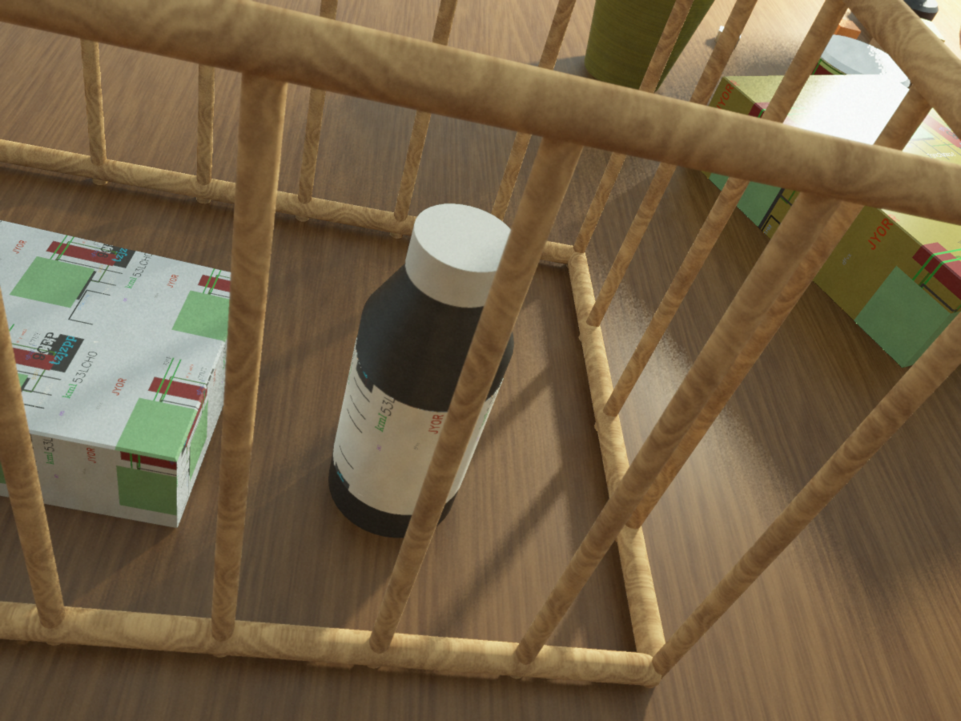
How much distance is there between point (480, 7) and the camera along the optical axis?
64.4cm

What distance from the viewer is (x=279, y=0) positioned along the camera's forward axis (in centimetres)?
56.5

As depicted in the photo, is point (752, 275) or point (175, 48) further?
point (752, 275)

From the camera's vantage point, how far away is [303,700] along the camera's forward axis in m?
0.248

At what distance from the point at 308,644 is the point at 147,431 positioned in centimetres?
8.1

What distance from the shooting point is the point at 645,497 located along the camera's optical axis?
0.979 ft

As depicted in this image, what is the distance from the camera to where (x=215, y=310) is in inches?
11.67

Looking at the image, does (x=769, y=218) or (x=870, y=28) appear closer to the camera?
(x=870, y=28)

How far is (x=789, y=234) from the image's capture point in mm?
145

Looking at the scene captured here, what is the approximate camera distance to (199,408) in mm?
267

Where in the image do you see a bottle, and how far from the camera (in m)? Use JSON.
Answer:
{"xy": [414, 368], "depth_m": 0.237}

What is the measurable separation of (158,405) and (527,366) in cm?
16.7

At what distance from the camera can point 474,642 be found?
0.862 feet

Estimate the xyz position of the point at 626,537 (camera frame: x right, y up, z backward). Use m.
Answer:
(0.054, -0.066, -0.308)

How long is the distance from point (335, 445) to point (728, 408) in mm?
194

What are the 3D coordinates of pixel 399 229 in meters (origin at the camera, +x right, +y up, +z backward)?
(-0.040, 0.065, -0.409)

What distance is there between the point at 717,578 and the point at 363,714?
146mm

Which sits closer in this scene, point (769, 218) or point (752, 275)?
point (752, 275)
